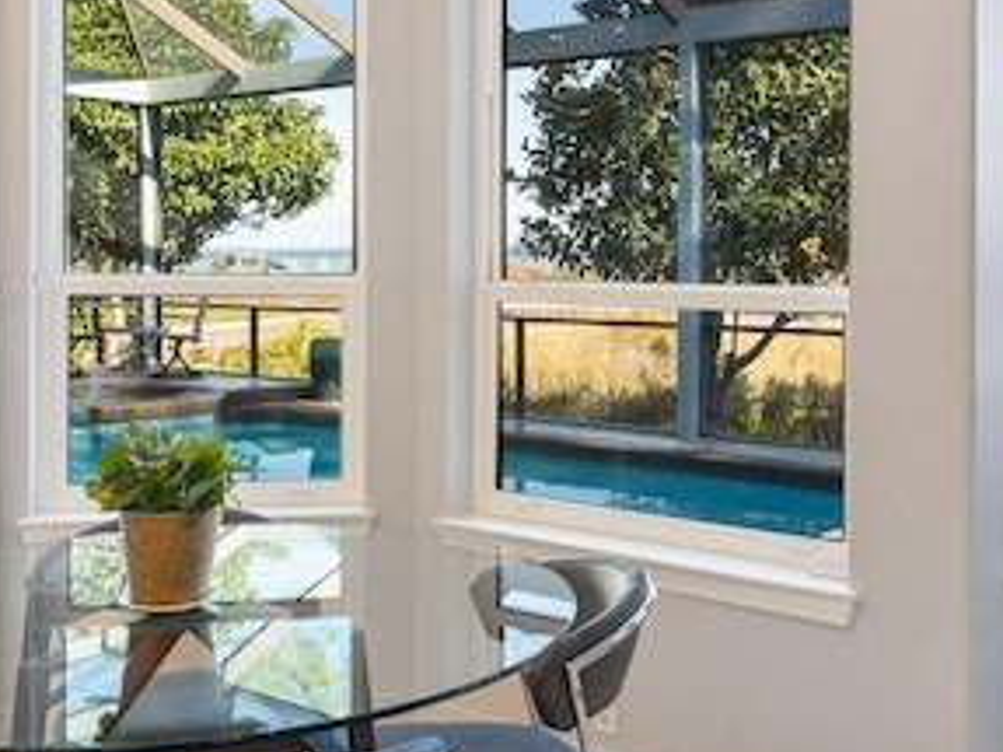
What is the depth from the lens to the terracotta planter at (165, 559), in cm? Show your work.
Opposite edges: (119, 525), (222, 525)
Actual size across the view ≈ 17.0 cm
Size in the image = 222 - 119 = 103 px
Focal length ≈ 1320 px
Depth = focal length · actual size / size in the image = 1320 · 17.0 / 103 = 217.9 cm
